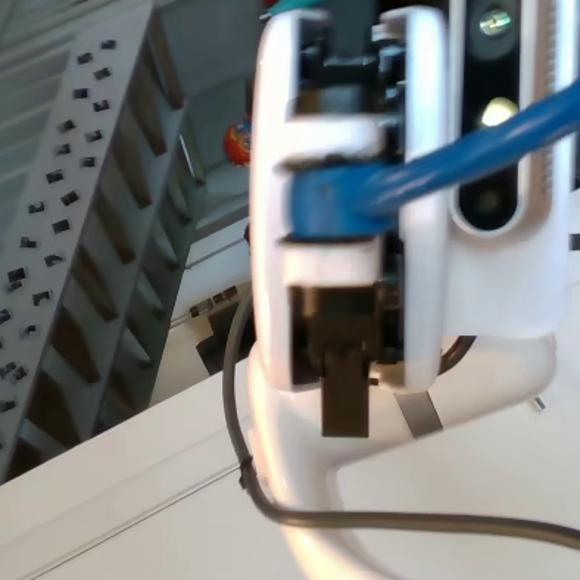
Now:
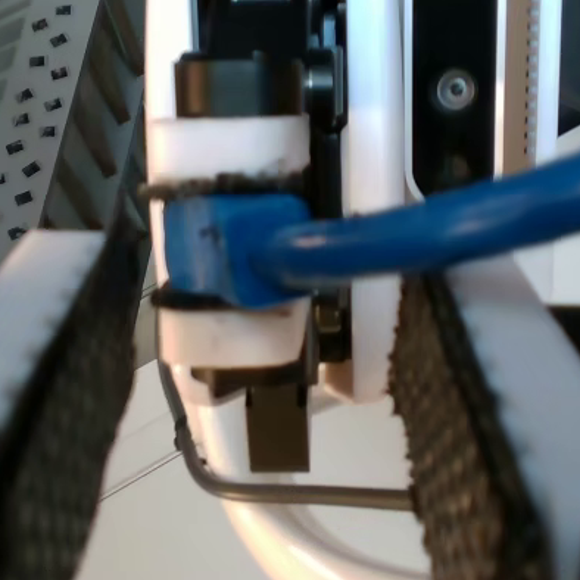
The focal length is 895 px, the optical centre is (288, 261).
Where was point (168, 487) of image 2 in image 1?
[195, 517]
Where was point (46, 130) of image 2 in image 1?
[86, 160]
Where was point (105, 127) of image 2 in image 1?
[142, 159]
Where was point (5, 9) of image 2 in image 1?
[51, 42]
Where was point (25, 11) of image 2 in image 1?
[71, 44]
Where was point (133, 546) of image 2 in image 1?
[158, 575]
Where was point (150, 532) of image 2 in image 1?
[176, 561]
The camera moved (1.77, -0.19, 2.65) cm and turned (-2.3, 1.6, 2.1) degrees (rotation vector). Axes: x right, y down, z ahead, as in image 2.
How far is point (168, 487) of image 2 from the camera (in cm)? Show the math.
Match in image 1: (195, 517)
Lens distortion: small
Without the rotation = (195, 517) rotated by (2.3, -1.6, -2.1) degrees = (180, 483)
Disparity in x = 180 - 168 = 12 px
Pixels from centre = 180 - 288 = -108 px
Depth = (focal length * move right - pixels from centre * move ahead) / disparity = (895 * 1.77 - (-108) * 2.65) / 12 = (1584.15 - (-286.2)) / 12 = 1870.35 / 12 = 155.9 cm
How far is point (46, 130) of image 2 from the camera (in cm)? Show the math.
Match in image 1: (86, 160)
Lens distortion: small
Without the rotation = (86, 160) rotated by (2.3, -1.6, -2.1) degrees = (54, 131)
Disparity in x = 54 - 46 = 8 px, too small to triangulate
Depth by eye ~ 294.7 cm
